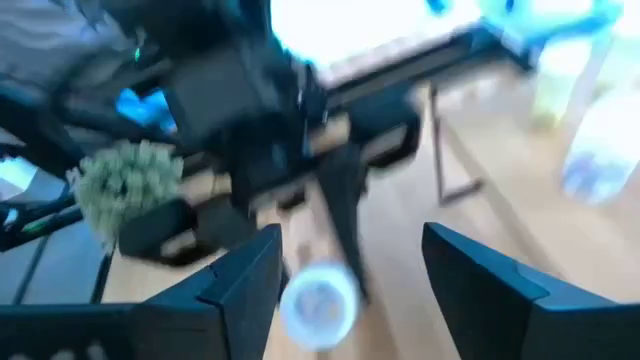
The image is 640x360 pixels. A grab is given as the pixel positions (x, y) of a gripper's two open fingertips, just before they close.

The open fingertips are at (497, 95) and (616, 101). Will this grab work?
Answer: Yes

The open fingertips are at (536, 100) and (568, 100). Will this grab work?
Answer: No

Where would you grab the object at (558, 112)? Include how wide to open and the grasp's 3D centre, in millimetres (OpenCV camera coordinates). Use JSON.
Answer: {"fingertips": [[517, 83], [596, 88]], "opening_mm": 51, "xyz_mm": [173, -72, 244]}

